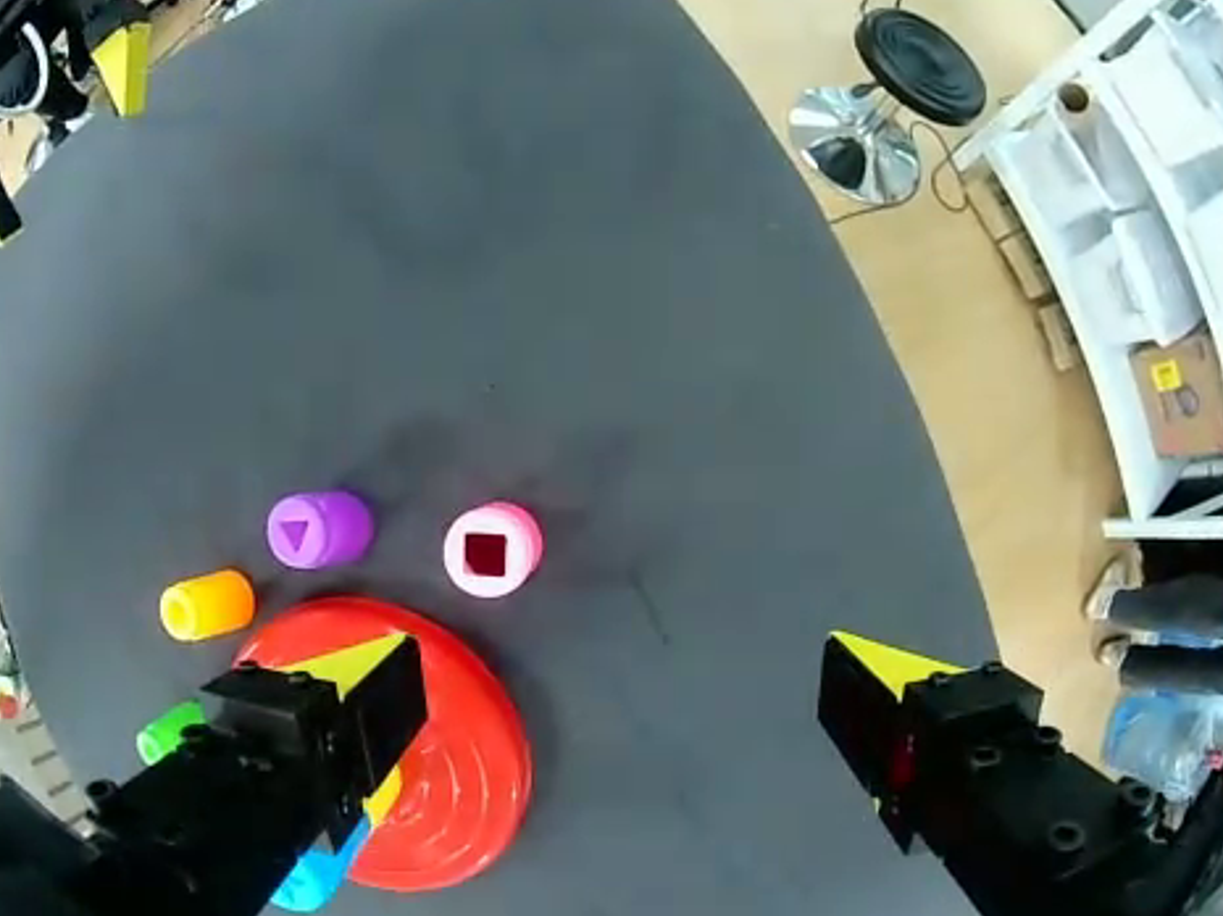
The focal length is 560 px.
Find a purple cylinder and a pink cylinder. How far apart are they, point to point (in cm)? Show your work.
Purple cylinder: pixel (314, 530), depth ≈ 20.0 cm
Pink cylinder: pixel (495, 543), depth ≈ 21.9 cm
Gap across the image ≈ 7.6 cm
Depth gap = 21.9 - 20.0 = 1.9 cm
Straight-line distance = √(gap across the image² + depth gap²) = √(7.6² + 1.9²) = 7.8 cm
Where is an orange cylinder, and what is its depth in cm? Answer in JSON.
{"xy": [214, 604], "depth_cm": 20.3}
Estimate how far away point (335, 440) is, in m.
0.253
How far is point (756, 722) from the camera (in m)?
0.262
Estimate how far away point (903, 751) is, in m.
0.071
